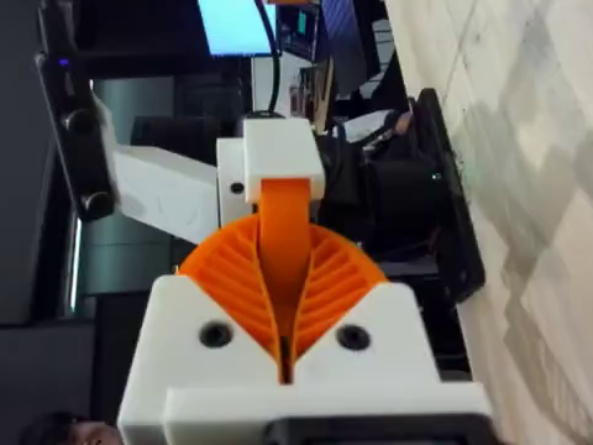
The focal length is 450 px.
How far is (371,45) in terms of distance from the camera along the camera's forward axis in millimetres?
827

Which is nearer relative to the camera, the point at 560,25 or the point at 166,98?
the point at 560,25

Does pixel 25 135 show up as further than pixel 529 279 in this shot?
Yes

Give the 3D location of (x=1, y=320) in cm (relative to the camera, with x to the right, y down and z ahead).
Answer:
(-146.3, 48.9, 216.7)

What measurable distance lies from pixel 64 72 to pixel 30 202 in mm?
2475

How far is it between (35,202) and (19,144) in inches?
15.17

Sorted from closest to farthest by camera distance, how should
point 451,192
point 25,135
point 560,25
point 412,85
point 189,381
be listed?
point 189,381
point 560,25
point 451,192
point 412,85
point 25,135

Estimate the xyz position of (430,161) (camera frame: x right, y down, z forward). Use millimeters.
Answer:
(122, -56, 421)

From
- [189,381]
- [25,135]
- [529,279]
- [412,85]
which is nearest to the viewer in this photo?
[189,381]

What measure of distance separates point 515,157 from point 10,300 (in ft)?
8.221

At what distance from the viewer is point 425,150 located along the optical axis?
44.2cm

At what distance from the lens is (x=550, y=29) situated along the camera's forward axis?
0.872ft

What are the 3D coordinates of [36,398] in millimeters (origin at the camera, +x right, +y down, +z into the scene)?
(-1211, 821, 2046)

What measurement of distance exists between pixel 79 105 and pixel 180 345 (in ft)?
0.728

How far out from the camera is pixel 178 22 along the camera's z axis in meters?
2.852

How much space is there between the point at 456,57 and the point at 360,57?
48.6cm

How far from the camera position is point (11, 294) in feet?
7.249

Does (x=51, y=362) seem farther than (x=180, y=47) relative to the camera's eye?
No

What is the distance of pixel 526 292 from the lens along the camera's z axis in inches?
12.17

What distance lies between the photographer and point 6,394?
2.043 meters

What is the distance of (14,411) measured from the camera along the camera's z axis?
6.643ft

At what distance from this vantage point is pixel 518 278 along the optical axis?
1.046ft

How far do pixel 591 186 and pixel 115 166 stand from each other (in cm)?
28.2
